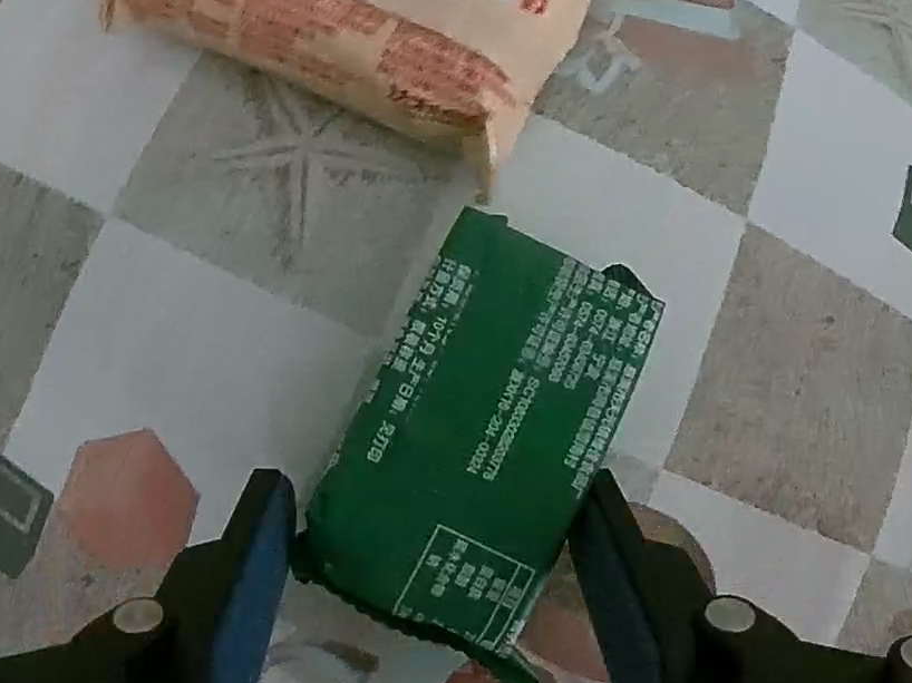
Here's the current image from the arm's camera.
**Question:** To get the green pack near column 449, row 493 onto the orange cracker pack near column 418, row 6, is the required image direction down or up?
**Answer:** up

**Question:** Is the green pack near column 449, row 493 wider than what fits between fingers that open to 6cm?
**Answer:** no

